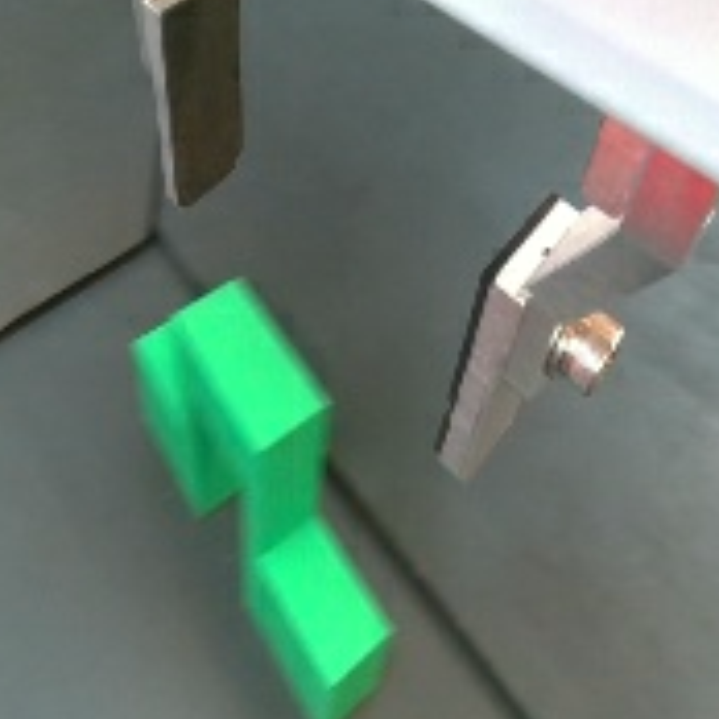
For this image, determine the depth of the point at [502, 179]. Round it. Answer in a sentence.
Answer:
The range from the camera to the point at [502, 179] is 12 inches.
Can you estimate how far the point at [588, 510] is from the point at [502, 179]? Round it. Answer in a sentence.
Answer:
The real-world distance between the point at [502, 179] and the point at [588, 510] is approximately 5 inches.
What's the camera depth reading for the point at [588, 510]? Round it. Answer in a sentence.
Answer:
As far as I can tell, the point at [588, 510] is 11 inches from the camera.
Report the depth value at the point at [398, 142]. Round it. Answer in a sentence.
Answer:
The photo places the point at [398, 142] at a depth of 13 inches.
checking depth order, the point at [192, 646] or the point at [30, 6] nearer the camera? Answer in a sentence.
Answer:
Between the point at [192, 646] and the point at [30, 6], the one that comes first in depth is the point at [192, 646].
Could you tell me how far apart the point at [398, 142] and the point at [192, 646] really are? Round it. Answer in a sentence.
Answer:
The point at [192, 646] lies at a distance from the point at [398, 142] of about 8 inches.
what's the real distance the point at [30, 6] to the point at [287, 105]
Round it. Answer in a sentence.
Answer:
Taking depth into account, the point at [30, 6] and the point at [287, 105] are 6 inches apart.
